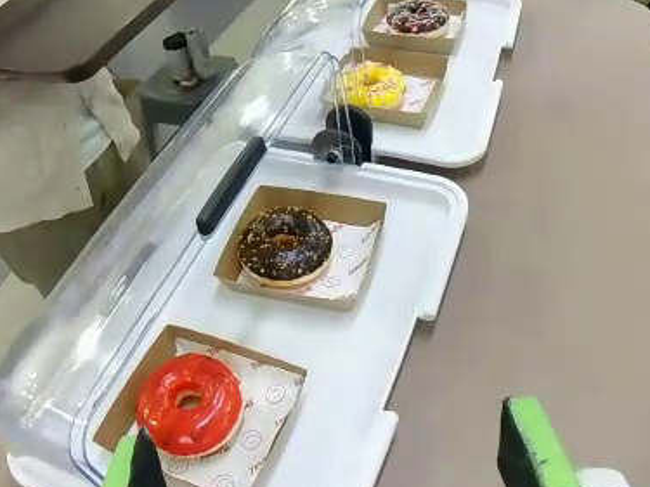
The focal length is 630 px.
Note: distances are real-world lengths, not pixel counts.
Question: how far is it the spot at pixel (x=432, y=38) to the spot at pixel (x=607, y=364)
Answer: 519 millimeters

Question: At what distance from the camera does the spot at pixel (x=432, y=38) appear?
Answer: 848 millimeters

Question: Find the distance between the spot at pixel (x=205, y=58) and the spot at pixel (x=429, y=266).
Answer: 1309 millimeters

